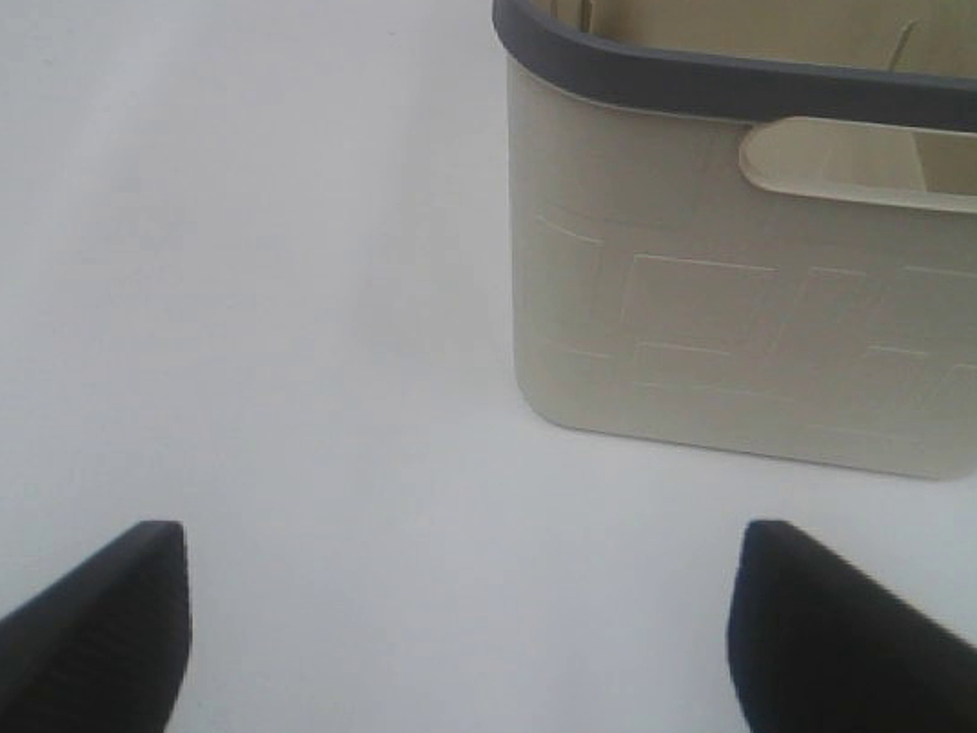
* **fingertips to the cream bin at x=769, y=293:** 231 millimeters
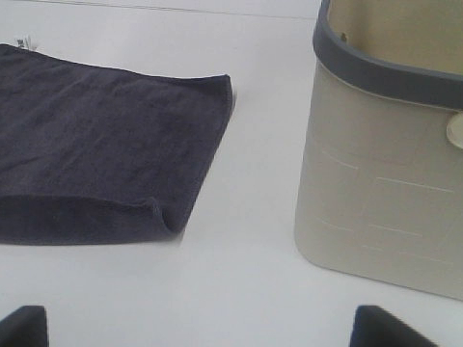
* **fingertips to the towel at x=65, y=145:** 435 millimeters
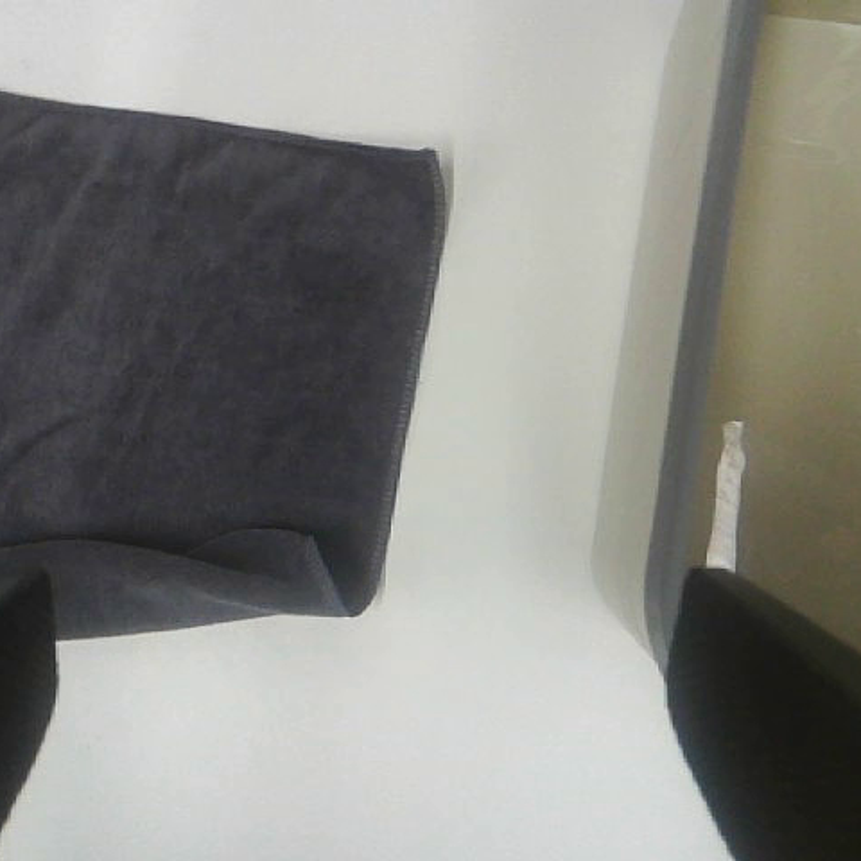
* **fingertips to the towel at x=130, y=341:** 381 millimeters
